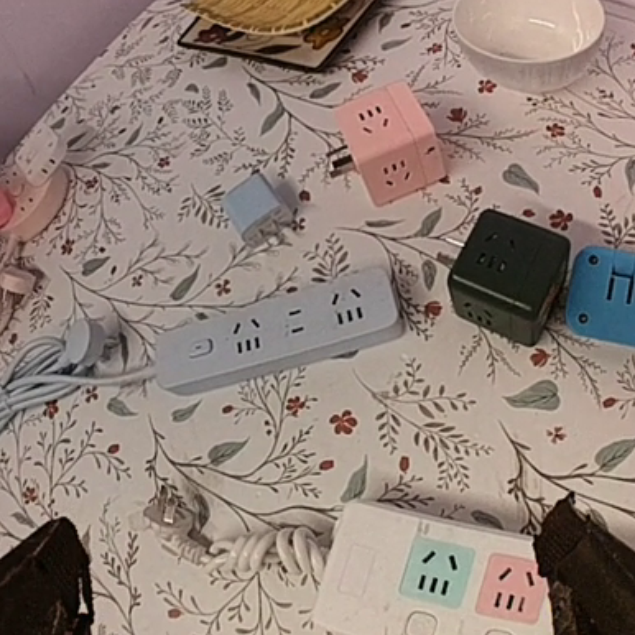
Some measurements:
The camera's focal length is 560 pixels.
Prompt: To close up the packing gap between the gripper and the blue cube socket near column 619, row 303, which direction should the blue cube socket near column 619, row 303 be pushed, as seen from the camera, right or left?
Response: left

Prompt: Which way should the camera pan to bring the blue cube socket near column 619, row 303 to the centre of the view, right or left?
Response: right

